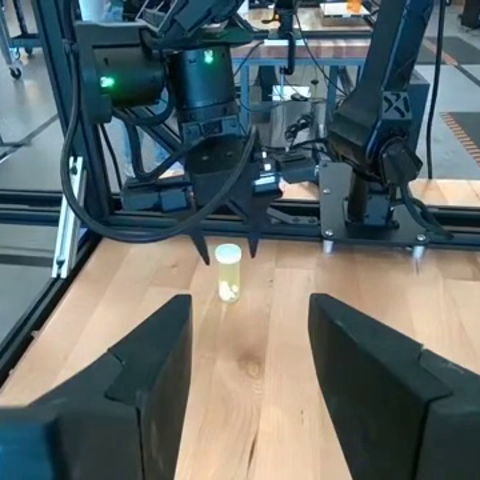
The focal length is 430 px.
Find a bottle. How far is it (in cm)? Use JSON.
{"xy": [228, 272], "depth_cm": 45.3}
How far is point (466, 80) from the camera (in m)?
3.696
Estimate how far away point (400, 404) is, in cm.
6.8
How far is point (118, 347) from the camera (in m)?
0.075
